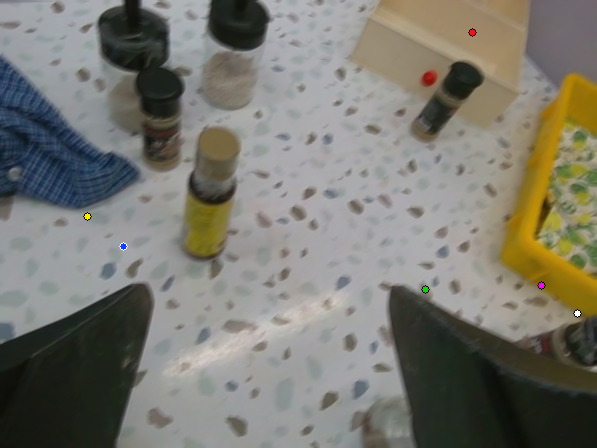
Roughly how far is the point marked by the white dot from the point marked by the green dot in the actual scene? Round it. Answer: approximately 0.20 meters
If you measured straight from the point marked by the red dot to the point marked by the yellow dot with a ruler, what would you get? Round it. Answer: approximately 0.63 meters
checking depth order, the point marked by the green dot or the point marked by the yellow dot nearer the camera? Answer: the point marked by the yellow dot
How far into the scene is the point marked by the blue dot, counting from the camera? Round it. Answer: approximately 0.38 meters
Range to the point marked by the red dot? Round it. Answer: approximately 0.66 meters
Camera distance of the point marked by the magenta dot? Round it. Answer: approximately 0.48 meters
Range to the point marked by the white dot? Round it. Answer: approximately 0.48 meters
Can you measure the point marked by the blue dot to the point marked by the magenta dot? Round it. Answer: approximately 0.46 meters
